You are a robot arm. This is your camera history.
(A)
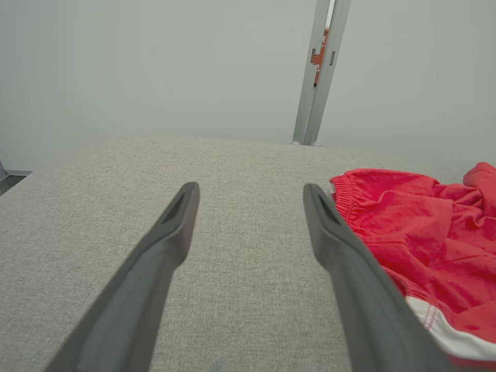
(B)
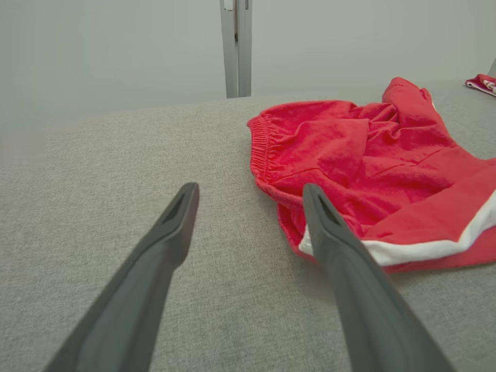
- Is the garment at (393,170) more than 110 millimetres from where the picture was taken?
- Yes.
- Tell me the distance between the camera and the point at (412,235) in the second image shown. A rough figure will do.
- 147 millimetres.
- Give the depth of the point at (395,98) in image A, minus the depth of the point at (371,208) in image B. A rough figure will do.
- 512 millimetres.
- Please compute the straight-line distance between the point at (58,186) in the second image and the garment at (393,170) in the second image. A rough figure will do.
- 319 millimetres.
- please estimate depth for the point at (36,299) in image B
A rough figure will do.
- 163 millimetres.
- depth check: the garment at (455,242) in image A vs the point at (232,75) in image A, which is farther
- The point at (232,75) in image A.
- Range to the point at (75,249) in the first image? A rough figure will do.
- 228 millimetres.
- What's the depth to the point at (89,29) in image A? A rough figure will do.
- 603 millimetres.
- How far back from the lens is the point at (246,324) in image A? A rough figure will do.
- 186 millimetres.
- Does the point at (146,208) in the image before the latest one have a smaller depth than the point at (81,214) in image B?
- No.
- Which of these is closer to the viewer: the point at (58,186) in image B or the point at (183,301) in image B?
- The point at (183,301) in image B.
